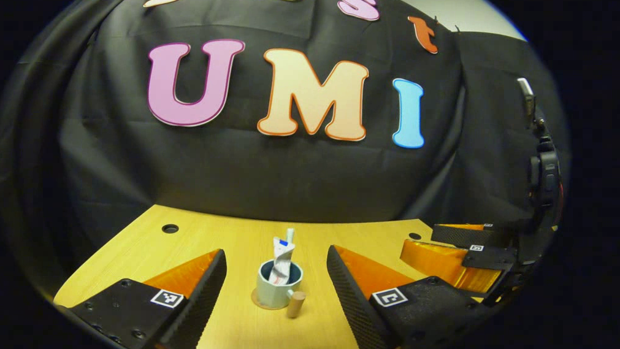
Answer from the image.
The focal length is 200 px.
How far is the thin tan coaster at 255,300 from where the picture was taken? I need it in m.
0.310 meters
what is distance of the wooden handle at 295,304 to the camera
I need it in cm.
25.3 centimeters
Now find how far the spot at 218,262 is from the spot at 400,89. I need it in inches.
29.8 inches
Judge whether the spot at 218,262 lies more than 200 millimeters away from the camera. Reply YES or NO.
NO
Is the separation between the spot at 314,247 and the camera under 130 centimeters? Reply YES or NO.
YES
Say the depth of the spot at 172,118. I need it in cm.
43.9 centimeters
